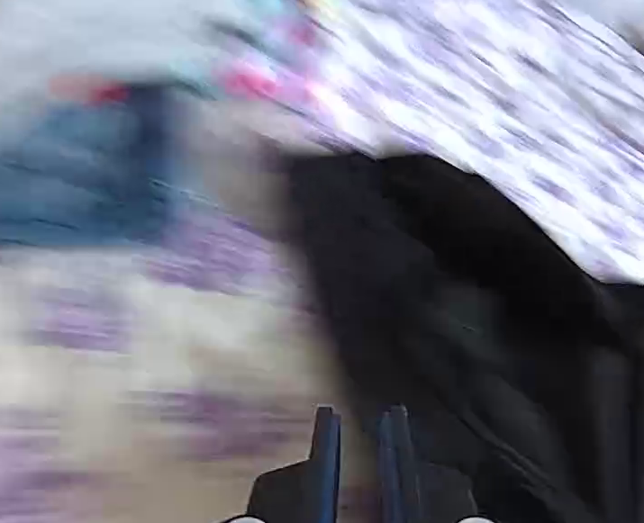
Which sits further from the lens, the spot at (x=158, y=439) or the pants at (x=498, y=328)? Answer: pants at (x=498, y=328)
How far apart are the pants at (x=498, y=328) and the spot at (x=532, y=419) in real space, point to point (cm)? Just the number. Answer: 5.7
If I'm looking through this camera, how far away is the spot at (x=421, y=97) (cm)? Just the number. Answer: 53.7
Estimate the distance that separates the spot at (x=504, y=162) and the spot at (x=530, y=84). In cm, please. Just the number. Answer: 24.4
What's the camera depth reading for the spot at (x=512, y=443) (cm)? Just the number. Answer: 23.2
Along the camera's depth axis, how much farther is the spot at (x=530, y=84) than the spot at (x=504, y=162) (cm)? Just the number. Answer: 17.1
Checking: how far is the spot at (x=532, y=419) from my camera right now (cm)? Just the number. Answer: 24.5
